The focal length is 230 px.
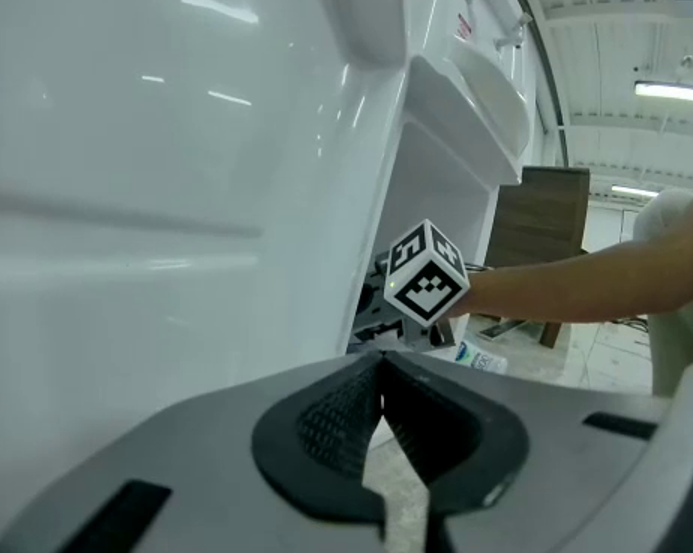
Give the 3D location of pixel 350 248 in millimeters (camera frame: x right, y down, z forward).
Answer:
(2, -18, 146)

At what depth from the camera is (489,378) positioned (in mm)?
75

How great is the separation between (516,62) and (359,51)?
1.435ft

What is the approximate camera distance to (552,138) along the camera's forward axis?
2033mm

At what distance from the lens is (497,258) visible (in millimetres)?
887

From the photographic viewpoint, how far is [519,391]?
0.06 metres

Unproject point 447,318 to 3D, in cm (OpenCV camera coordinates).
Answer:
(11.6, 5.1, 24.7)

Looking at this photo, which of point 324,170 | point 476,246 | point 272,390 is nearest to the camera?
point 272,390

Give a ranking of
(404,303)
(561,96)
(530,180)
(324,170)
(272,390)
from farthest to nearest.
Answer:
(561,96)
(530,180)
(404,303)
(324,170)
(272,390)

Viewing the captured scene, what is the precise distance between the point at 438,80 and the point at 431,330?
267mm

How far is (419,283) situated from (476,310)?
8.8 cm

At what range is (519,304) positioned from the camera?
0.20 meters

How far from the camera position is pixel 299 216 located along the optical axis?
0.404 ft

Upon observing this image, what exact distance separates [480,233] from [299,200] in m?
0.33

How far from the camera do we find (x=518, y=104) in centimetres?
17.2

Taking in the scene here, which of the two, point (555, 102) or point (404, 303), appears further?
point (555, 102)

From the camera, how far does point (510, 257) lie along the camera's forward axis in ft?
2.75

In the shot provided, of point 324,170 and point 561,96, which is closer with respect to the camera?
point 324,170

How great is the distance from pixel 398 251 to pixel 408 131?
0.436 feet

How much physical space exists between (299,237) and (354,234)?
3.7cm

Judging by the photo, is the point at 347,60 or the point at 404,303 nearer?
the point at 347,60

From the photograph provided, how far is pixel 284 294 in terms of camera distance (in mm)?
126

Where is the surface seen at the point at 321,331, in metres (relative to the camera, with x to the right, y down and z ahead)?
(-0.016, 0.036, 0.147)
